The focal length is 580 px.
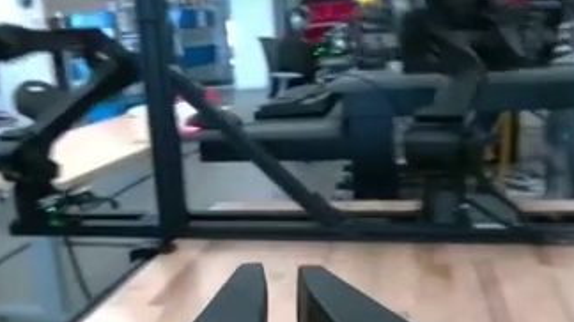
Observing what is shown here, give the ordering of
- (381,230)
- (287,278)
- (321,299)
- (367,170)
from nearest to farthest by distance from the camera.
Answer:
(321,299) → (287,278) → (381,230) → (367,170)

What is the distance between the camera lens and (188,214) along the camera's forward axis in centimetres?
81.3

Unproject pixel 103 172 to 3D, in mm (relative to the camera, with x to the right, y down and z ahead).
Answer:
(-635, 39, 1932)

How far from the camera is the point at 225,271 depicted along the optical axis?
26.39 inches

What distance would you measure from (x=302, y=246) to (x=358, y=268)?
4.07 inches

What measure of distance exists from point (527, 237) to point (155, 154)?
0.480 m

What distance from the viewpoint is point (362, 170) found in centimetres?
111.8

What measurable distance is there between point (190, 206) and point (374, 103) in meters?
0.405

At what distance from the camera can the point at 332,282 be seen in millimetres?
95

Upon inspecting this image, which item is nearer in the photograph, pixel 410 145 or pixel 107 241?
pixel 410 145

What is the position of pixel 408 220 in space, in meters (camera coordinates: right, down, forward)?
(0.158, 0.079, 0.775)

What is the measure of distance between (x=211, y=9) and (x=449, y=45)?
4.429 m

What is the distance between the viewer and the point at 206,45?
4.716m

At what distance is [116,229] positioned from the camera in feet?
2.671

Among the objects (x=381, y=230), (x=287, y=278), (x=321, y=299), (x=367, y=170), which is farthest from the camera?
(x=367, y=170)

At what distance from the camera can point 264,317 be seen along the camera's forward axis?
89 mm

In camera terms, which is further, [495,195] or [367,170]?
[367,170]

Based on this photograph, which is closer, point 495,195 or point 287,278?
point 287,278

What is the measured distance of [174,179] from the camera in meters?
0.785

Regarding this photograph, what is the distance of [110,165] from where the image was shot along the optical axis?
1977 mm

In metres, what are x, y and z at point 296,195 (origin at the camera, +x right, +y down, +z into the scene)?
(0.011, 0.046, 0.755)

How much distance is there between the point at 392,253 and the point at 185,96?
0.333m

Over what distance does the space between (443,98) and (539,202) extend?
0.733 feet
